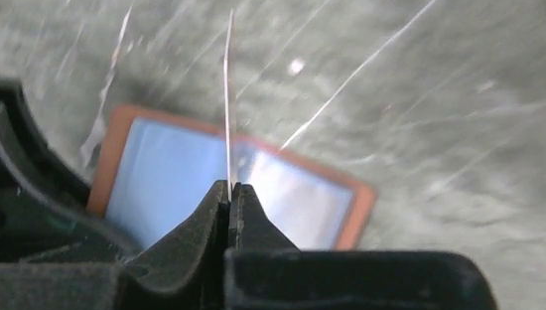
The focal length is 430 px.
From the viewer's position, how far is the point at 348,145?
244 millimetres

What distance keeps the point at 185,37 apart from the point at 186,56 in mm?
12

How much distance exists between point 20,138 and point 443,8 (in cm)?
22.8

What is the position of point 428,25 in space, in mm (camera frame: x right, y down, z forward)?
(79, -66, 222)

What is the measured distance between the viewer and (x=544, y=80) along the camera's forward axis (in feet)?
0.691

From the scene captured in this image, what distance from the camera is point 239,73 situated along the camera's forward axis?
0.255 meters

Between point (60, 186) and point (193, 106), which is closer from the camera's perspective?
point (60, 186)

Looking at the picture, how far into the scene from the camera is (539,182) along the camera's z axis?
0.219 metres

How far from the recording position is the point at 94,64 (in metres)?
0.285

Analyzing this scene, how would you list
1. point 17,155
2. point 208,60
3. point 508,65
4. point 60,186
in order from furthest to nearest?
point 208,60, point 60,186, point 508,65, point 17,155

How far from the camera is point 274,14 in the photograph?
0.244m

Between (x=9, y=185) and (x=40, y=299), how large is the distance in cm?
20.0

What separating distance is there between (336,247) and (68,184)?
15.6cm

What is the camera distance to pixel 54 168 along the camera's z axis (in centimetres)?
23.2

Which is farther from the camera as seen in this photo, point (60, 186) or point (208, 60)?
point (208, 60)

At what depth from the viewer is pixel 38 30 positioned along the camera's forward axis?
0.295m

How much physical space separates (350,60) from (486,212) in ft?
0.348

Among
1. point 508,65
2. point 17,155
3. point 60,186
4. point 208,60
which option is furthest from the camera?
point 208,60

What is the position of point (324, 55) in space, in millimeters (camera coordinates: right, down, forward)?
(28, -56, 239)

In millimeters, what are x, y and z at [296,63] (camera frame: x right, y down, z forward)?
(13, -52, 245)

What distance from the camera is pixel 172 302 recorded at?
0.148 feet

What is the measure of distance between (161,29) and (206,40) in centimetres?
3.3
